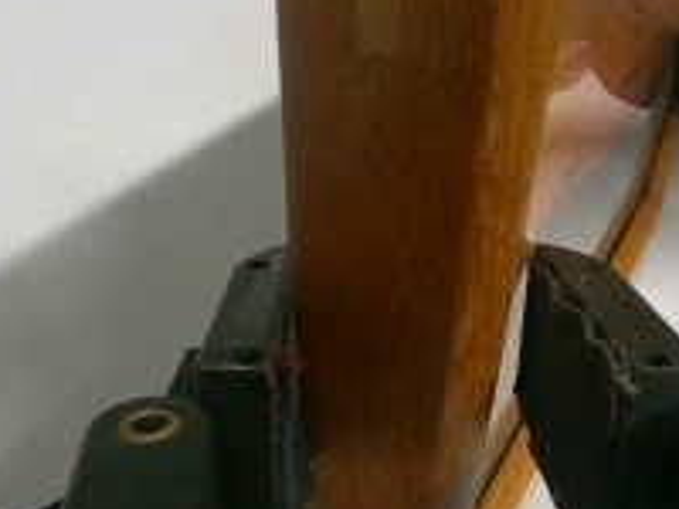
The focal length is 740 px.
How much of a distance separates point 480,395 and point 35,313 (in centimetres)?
10.2

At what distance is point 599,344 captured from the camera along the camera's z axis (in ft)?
0.25

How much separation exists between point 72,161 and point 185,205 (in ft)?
0.09

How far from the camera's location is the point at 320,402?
8.6cm

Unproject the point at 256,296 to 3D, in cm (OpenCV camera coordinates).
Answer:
(-1.0, 0.5, 8.9)

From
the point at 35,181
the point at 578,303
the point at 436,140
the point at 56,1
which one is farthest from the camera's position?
the point at 56,1

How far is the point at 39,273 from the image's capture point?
154 millimetres

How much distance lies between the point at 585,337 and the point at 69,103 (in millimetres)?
152

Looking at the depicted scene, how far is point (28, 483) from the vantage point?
127mm

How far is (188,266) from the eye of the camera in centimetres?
16.8

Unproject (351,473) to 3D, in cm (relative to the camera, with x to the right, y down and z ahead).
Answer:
(0.1, 2.7, 8.9)

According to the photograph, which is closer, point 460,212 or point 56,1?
point 460,212

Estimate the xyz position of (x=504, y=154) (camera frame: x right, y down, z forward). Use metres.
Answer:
(0.014, -0.009, 0.065)

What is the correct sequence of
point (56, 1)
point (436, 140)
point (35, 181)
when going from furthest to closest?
point (56, 1), point (35, 181), point (436, 140)

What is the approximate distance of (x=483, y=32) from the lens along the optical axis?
0.06 metres

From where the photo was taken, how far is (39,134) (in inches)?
7.02

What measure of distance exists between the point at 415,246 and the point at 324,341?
18mm

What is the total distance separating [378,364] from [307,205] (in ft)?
0.06

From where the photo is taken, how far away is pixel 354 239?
2.91 inches

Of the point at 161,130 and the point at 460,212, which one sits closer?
the point at 460,212

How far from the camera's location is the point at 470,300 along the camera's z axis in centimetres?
7.1

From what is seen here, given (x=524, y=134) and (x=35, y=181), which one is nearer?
(x=524, y=134)

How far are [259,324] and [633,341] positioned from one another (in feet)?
0.13
